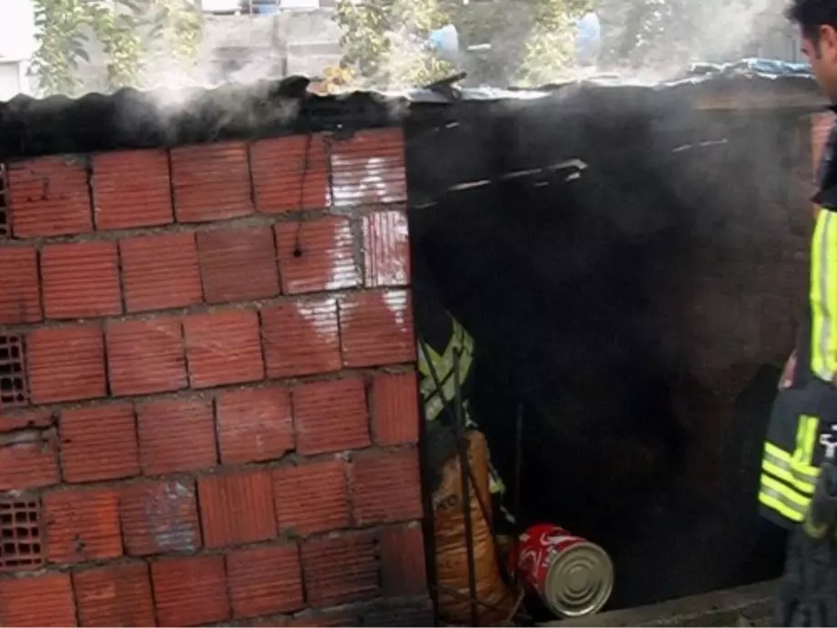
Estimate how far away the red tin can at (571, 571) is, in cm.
391.2
